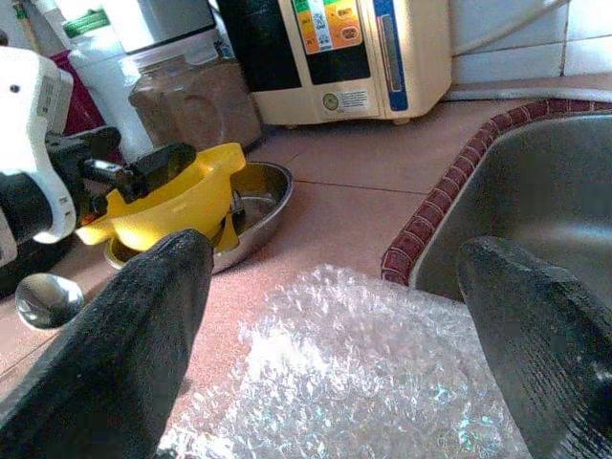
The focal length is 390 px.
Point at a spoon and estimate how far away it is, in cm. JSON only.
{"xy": [50, 300], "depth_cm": 28.1}
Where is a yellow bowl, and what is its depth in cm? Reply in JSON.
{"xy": [194, 201], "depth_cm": 27.2}
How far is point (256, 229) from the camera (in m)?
0.27
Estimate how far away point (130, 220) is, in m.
0.26
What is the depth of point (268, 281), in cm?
26.4
